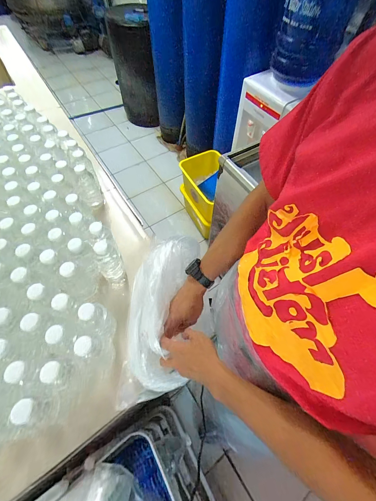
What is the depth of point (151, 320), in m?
0.513
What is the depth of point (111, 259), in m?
0.612
